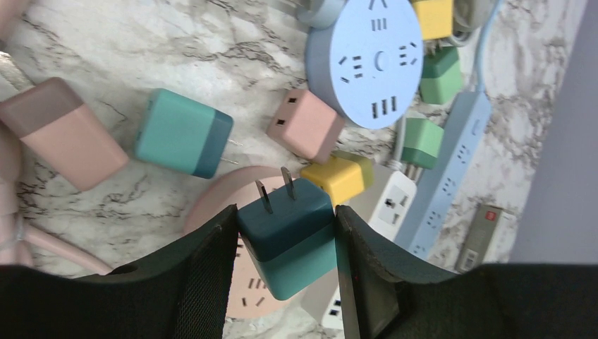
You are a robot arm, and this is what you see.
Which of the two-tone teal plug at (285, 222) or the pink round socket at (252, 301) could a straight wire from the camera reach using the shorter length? the two-tone teal plug
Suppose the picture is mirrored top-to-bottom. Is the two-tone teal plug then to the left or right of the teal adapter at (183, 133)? right
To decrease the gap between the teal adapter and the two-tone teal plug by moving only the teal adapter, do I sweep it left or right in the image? right
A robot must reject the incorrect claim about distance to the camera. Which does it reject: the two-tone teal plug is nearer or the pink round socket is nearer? the pink round socket is nearer
